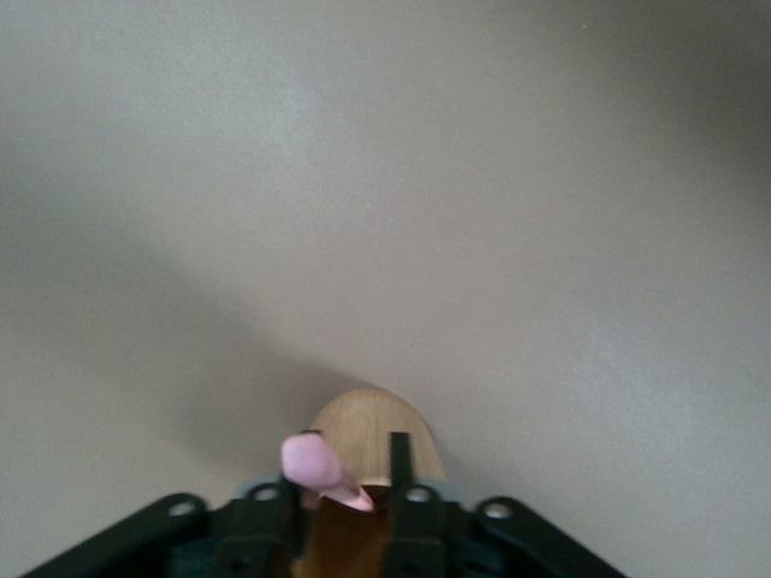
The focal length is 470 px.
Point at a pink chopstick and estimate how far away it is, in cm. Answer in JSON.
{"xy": [322, 470], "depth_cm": 12.5}
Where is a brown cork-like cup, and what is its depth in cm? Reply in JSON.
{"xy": [368, 435], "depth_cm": 22.5}
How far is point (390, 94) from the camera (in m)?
0.28
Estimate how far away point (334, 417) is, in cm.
25.9
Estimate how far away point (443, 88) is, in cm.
27.8
